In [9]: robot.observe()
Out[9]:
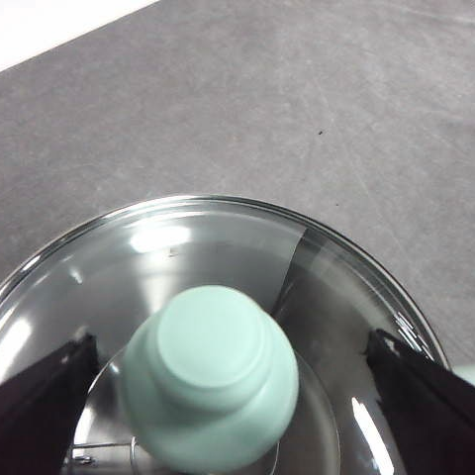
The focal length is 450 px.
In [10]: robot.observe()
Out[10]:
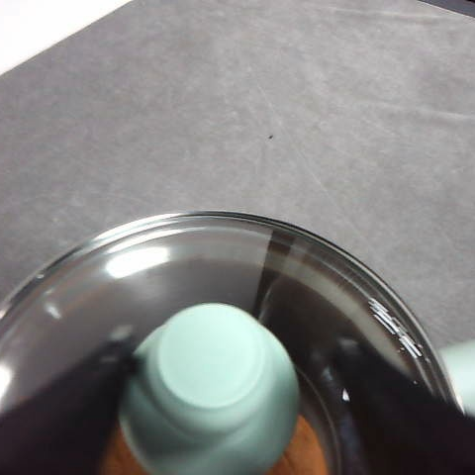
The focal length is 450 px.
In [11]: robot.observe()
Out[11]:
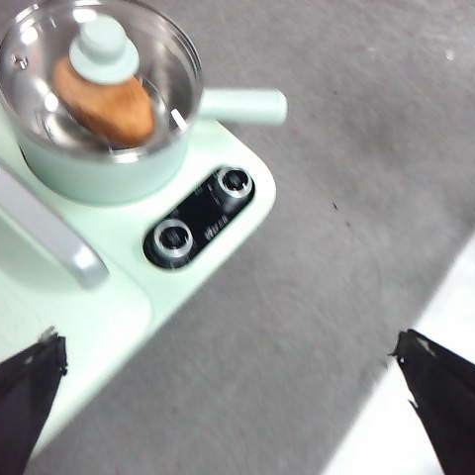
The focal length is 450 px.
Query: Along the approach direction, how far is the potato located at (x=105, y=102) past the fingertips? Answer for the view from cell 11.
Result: 253 millimetres
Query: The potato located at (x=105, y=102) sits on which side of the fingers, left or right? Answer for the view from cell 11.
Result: Left
